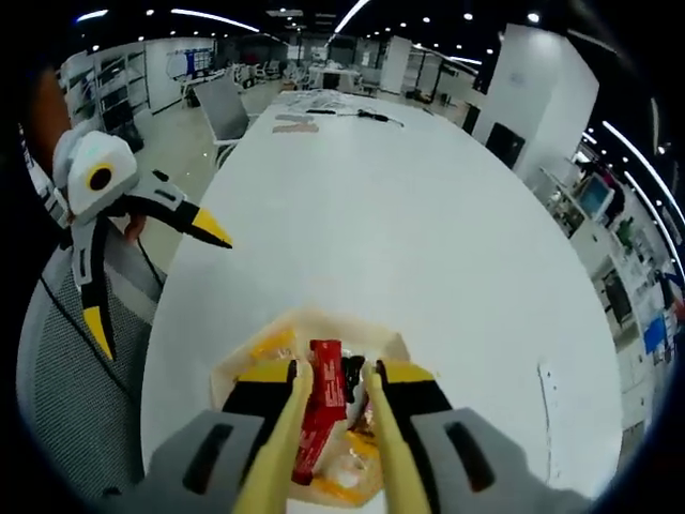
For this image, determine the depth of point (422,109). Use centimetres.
Approx. 126.9 cm

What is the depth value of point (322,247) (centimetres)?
Approx. 32.9 cm

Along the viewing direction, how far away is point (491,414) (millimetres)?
Approx. 192 mm

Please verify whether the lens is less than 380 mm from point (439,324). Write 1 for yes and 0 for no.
1

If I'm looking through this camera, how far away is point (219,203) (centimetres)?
Approx. 36.5 cm

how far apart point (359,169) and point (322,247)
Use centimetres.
Approx. 26.3 cm

